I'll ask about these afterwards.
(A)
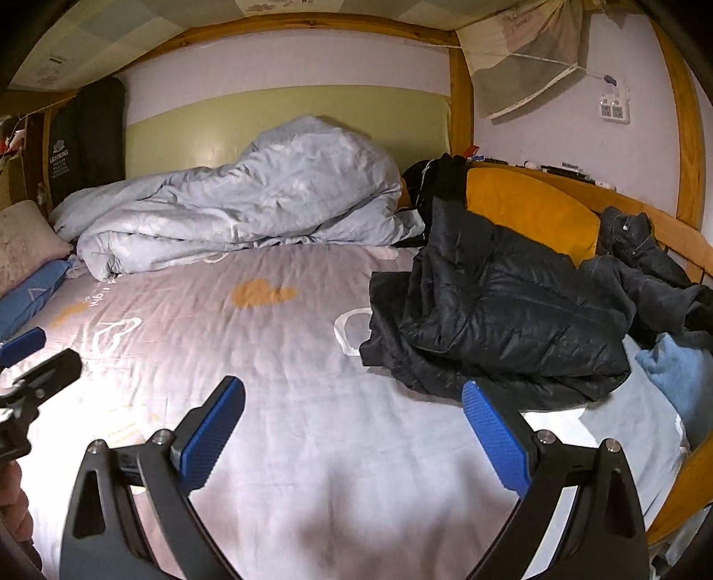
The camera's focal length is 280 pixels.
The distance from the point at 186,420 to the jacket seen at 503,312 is 9.4 inches.
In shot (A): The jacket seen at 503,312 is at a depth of 8.5 inches.
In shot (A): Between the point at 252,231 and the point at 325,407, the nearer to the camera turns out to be the point at 325,407.
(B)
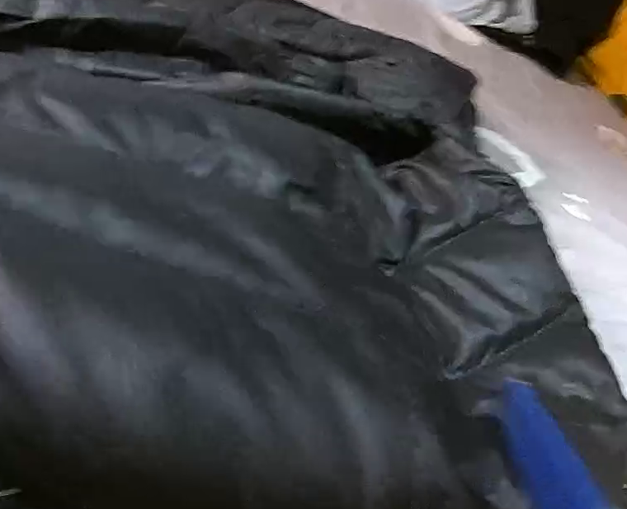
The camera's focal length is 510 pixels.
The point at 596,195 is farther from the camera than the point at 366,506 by 10.0 inches.
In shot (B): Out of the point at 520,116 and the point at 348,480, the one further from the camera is the point at 520,116.
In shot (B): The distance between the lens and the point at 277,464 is 3.8 inches.
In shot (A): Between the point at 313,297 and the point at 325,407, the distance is 9.6 inches.
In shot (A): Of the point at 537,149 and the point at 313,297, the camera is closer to the point at 313,297.
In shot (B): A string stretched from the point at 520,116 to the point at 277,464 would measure 16.6 inches.
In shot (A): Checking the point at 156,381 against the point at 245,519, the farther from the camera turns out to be the point at 156,381.
